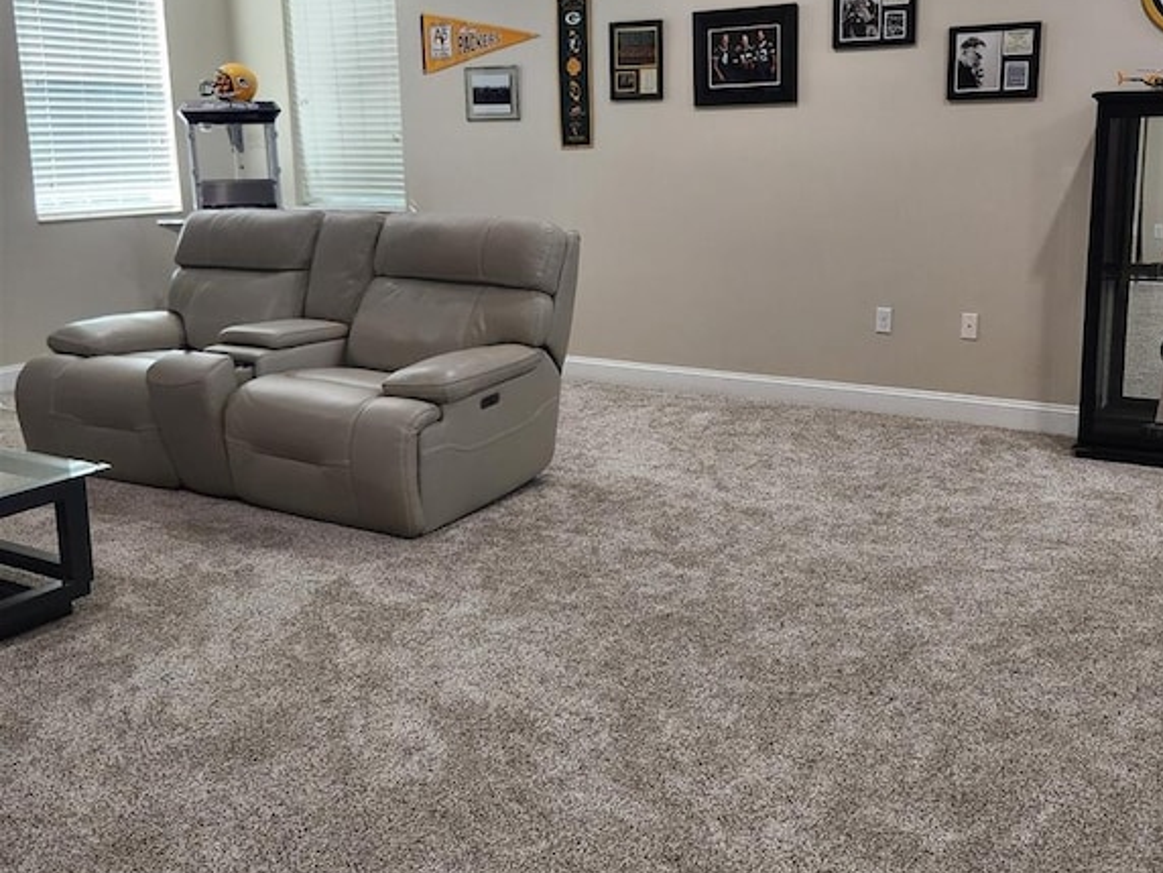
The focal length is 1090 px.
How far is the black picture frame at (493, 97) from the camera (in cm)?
546.5
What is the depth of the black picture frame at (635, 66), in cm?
508.2
